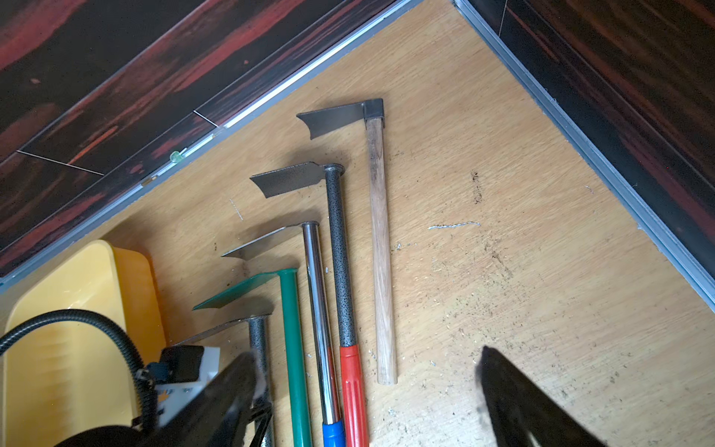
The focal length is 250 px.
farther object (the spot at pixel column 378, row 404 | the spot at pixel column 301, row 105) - the spot at pixel column 301, row 105
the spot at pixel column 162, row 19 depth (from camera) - 0.332m
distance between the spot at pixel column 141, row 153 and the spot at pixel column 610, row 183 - 0.788m
